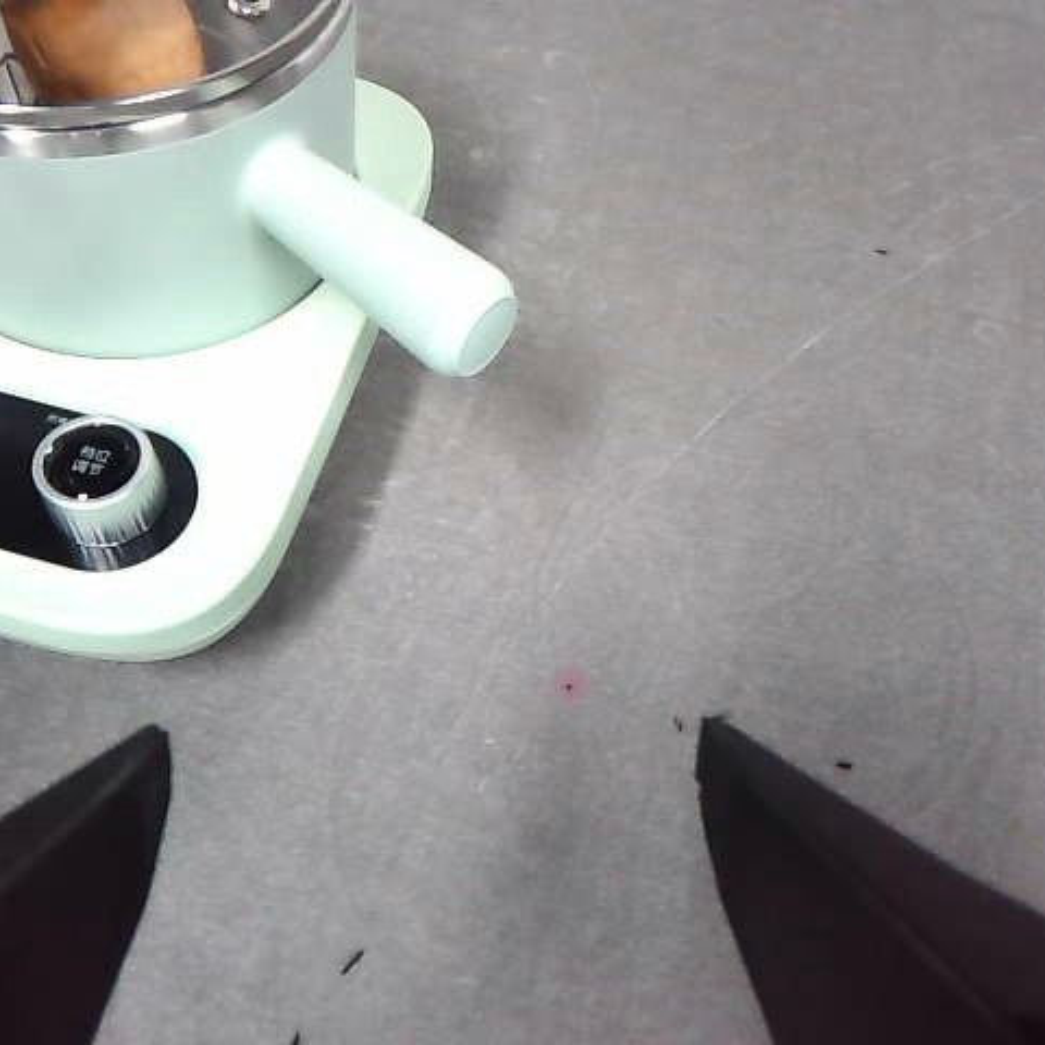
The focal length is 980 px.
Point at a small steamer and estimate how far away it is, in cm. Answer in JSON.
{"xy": [109, 242], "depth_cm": 27.8}
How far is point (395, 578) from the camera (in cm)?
34.4
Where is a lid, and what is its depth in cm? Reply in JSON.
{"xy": [155, 99], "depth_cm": 24.8}
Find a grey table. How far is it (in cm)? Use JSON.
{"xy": [808, 436], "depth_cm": 38.5}
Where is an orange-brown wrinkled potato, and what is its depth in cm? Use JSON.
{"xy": [105, 40], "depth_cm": 29.0}
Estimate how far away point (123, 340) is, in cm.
31.1
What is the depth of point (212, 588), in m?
0.277
